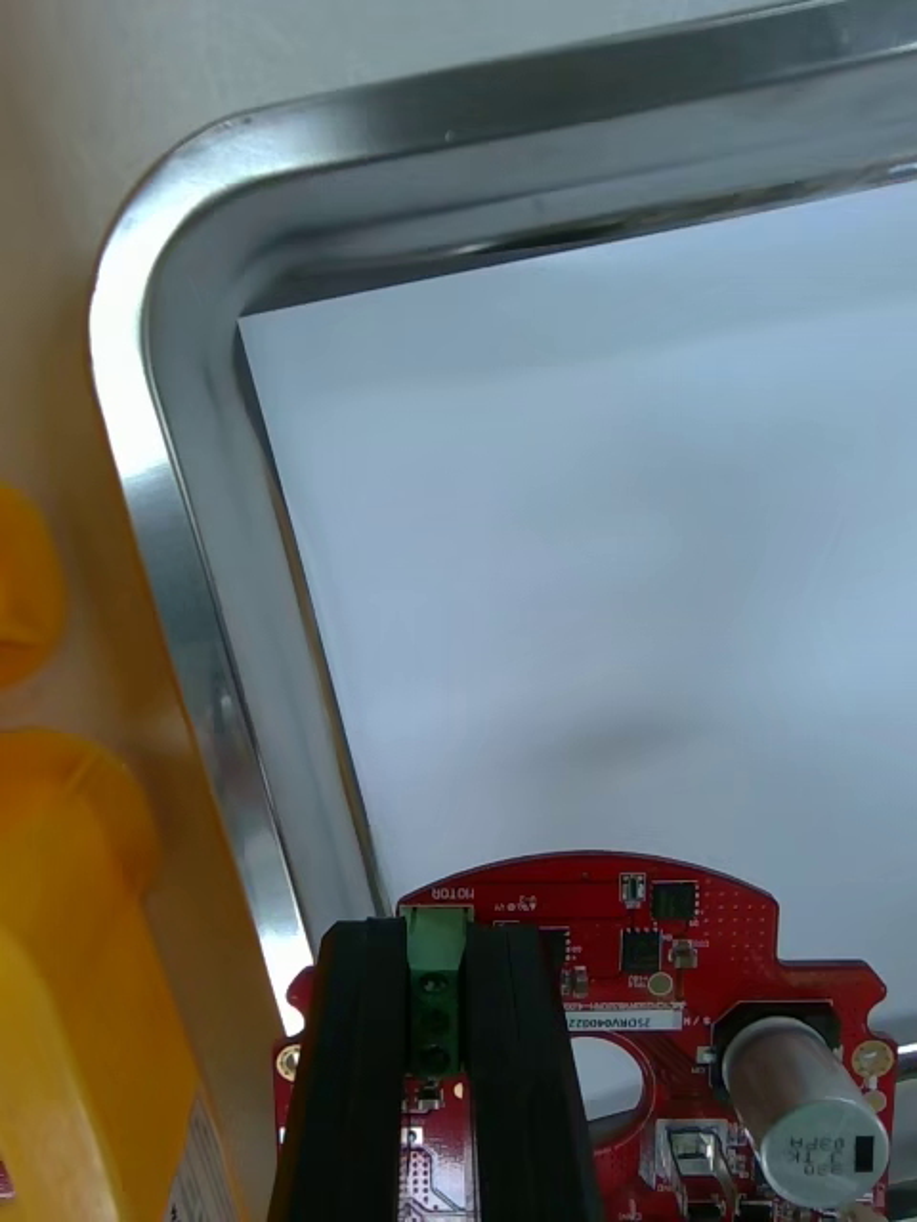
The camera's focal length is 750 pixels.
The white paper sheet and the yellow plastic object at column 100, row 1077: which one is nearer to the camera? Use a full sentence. The white paper sheet and the yellow plastic object at column 100, row 1077 differ in depth, and the closer of them is the yellow plastic object.
